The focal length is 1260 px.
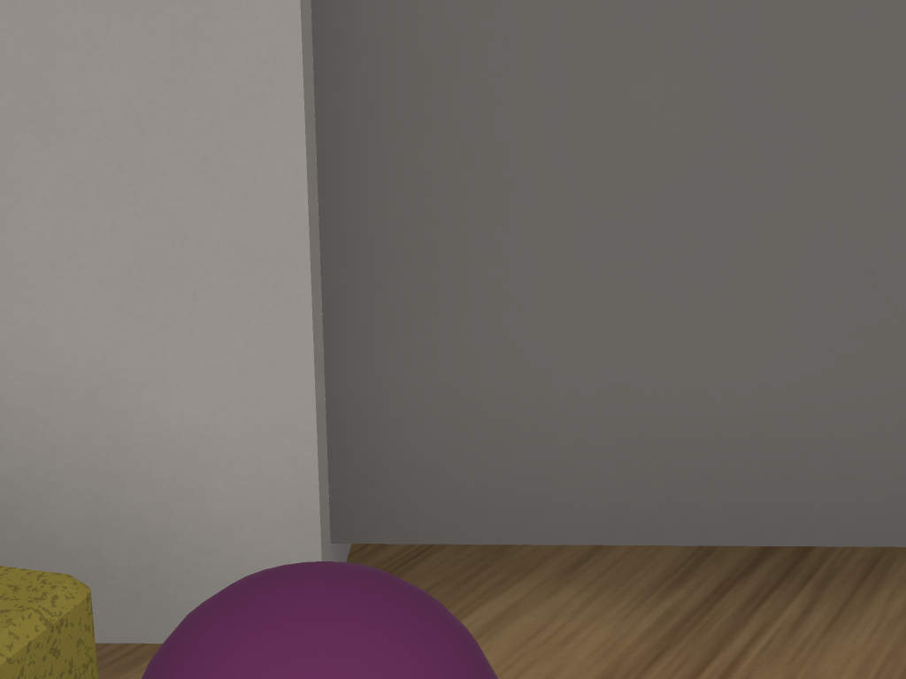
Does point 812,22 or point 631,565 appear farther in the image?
point 631,565

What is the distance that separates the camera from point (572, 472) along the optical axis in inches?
8.04

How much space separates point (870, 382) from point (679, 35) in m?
0.06

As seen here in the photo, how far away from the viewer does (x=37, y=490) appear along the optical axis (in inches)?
7.51

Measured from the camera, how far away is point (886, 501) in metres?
0.20

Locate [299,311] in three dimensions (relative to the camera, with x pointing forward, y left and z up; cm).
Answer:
(18.2, 2.2, 0.4)

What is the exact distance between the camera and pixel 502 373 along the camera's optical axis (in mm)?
201

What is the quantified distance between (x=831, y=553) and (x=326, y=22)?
128 mm

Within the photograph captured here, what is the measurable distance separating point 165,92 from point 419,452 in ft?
0.23

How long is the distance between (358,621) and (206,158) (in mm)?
82

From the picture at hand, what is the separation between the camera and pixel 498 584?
21.5 centimetres

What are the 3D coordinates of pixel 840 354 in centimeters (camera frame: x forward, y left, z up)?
(19.8, -6.1, -0.2)

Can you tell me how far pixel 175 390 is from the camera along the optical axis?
0.19 meters

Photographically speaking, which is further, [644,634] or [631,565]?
[631,565]

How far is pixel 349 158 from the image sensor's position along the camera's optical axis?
0.19 meters

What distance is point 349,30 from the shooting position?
0.19 meters

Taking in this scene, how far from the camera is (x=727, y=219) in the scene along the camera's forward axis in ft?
0.63

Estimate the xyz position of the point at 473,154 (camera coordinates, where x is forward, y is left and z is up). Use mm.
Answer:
(192, -3, 28)

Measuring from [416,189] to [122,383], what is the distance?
53 mm

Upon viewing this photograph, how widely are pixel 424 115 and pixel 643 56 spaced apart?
1.33 inches
